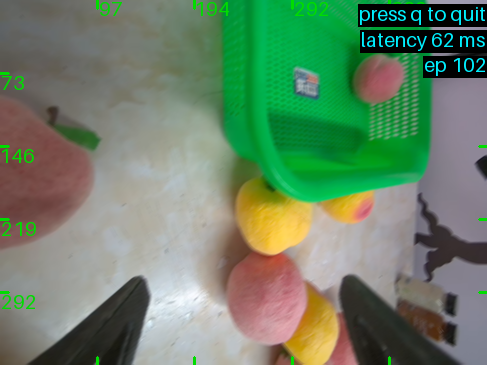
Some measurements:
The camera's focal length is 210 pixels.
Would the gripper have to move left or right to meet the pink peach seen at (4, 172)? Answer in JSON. {"answer": "left"}
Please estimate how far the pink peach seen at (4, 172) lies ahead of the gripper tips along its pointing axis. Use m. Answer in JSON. {"answer_m": 0.013}
